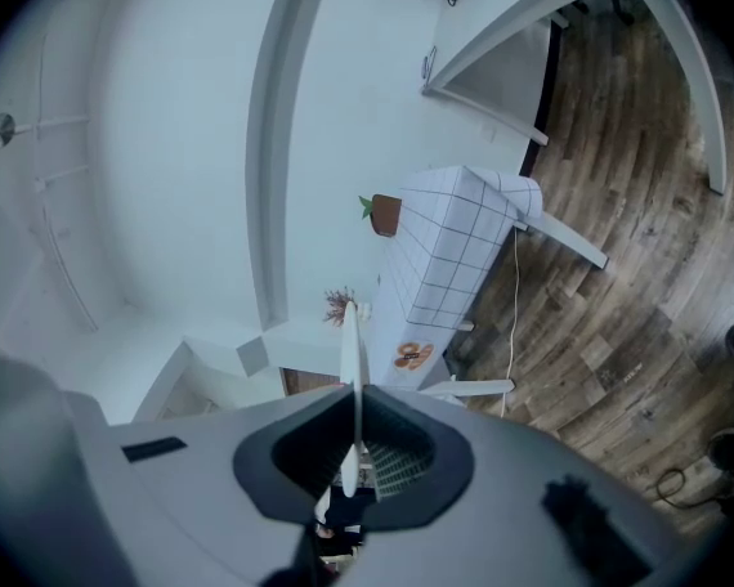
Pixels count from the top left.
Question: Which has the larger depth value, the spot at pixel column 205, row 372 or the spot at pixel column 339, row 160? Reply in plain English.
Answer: The spot at pixel column 205, row 372 is farther.

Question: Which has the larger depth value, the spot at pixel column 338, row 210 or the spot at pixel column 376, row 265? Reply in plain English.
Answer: The spot at pixel column 376, row 265 is farther.

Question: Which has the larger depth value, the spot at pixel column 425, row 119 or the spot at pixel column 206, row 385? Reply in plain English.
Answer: The spot at pixel column 206, row 385 is farther.

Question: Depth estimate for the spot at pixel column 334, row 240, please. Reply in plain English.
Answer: 106.8 cm from the camera.

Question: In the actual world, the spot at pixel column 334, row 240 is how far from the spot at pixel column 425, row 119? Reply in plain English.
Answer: Straight line: 78.5 cm.

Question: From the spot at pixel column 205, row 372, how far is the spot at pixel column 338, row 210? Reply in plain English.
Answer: Looks like 241.8 cm.

